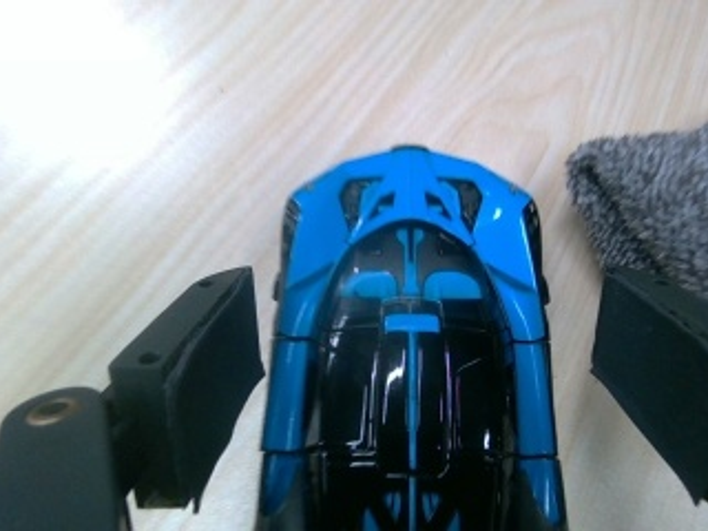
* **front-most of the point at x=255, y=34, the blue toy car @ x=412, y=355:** The blue toy car @ x=412, y=355
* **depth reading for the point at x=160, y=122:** 17.7 centimeters
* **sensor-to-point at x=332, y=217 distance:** 12.4 centimeters
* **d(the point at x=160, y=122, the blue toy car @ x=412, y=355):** 13.4 centimeters
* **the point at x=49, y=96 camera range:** 18.6 centimeters
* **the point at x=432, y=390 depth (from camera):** 9.4 centimeters
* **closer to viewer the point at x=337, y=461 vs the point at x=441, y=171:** The point at x=337, y=461
